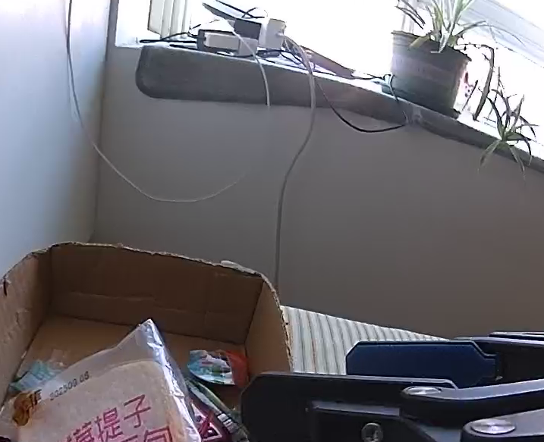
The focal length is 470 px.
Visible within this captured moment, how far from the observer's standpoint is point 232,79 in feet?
2.226

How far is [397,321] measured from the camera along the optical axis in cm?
83.5

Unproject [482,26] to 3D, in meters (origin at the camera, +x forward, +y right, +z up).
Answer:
(0.721, 0.389, 0.358)

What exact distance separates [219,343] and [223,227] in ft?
1.377

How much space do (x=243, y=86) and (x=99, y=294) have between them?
1.474ft

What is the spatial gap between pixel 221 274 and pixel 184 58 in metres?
0.447

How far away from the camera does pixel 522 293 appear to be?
84.8cm

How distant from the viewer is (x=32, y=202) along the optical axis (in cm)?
43.8

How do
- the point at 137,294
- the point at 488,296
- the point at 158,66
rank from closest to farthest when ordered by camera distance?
1. the point at 137,294
2. the point at 158,66
3. the point at 488,296

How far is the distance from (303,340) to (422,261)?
0.486 meters

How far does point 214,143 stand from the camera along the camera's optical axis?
70.8 centimetres

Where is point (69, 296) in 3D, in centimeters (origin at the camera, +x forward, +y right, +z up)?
(32.1, -15.0, -5.4)

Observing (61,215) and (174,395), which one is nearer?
(174,395)

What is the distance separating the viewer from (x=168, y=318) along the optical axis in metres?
0.335

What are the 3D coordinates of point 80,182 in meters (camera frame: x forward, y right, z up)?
(0.615, -0.261, 0.061)

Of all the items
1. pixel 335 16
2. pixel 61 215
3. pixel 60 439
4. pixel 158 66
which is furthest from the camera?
pixel 335 16

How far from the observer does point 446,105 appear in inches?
29.70

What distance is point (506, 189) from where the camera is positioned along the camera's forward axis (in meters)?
0.771

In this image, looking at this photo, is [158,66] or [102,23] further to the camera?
[158,66]

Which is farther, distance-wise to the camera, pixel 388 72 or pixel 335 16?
pixel 335 16

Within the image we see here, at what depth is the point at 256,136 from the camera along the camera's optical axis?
27.87 inches

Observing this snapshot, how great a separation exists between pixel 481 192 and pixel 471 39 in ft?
0.898
